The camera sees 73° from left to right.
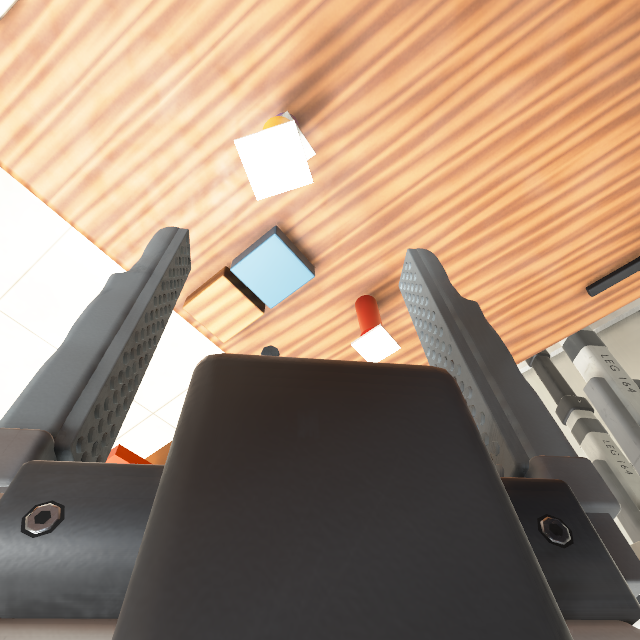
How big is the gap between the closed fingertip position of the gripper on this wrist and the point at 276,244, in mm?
248

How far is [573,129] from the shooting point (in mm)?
384

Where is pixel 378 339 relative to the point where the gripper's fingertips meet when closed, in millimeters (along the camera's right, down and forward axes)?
(63, 42, 240)

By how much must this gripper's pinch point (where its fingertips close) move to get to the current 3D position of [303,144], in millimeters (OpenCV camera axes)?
(-4, -101, 141)

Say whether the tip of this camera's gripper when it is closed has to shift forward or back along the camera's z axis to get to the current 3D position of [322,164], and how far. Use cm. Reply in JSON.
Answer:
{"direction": "forward", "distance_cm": 22.4}

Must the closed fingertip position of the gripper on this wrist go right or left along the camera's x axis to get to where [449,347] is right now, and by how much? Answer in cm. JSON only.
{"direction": "right", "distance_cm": 4.3}

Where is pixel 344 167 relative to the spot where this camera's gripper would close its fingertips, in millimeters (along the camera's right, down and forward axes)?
(30, -114, 226)

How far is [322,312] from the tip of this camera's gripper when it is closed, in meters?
0.313

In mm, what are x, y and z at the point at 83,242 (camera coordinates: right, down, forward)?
(-652, -214, 1199)

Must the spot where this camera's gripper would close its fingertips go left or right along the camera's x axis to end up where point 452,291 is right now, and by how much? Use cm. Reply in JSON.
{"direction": "right", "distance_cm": 5.0}

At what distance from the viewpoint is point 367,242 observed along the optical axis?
43.5 centimetres

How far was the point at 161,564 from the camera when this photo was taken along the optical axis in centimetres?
3.0

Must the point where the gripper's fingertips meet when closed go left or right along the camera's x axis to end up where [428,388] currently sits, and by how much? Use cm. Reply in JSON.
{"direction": "right", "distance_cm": 2.0}

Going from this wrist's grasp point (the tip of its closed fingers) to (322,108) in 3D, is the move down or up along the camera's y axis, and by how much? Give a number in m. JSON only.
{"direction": "up", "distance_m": 0.154}

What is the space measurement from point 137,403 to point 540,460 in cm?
163.4

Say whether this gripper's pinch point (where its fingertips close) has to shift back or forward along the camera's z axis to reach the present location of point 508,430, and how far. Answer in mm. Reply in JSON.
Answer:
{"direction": "back", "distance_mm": 76}

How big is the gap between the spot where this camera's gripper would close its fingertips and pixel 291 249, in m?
0.252

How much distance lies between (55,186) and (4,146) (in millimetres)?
47

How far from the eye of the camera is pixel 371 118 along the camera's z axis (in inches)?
14.63

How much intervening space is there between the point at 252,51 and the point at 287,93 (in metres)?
0.039
